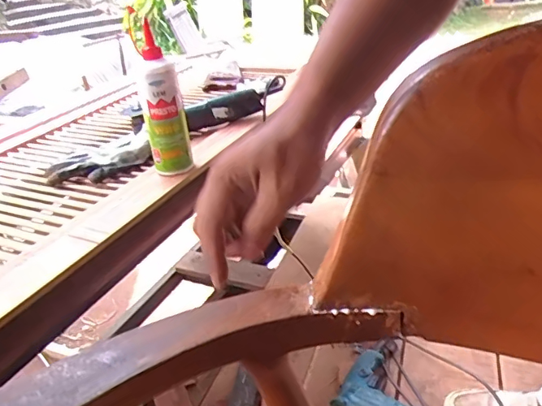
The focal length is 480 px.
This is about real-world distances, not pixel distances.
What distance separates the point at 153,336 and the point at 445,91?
8.29 inches

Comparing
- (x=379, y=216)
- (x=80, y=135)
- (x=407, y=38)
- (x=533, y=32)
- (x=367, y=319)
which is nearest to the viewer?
(x=533, y=32)

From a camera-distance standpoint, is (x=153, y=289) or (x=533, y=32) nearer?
(x=533, y=32)

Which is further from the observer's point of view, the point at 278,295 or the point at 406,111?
the point at 278,295

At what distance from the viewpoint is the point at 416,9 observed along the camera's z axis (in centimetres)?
39.1

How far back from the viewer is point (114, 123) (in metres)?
1.274

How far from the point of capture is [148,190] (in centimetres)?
78.8

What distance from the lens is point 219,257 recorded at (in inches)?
13.72

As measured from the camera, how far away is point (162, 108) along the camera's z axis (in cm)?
76.2

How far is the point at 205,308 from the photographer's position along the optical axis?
30.8 centimetres

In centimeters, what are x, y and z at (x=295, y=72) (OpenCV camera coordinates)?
(6.9, -36.7, 136.4)

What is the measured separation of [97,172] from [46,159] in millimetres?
234

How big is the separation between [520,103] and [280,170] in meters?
0.154

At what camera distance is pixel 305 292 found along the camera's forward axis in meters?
0.315

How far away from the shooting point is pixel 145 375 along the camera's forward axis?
26.0 centimetres

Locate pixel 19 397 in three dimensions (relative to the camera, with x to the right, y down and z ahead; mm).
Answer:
(-126, 98, 243)

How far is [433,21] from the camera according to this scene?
0.399 metres

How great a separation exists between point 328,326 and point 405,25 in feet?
0.816

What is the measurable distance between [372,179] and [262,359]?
12.9cm

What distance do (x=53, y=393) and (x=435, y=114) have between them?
24.1 centimetres

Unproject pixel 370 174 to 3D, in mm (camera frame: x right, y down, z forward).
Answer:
(55, -15, 266)

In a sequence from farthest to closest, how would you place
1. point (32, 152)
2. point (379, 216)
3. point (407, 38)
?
point (32, 152) > point (407, 38) > point (379, 216)
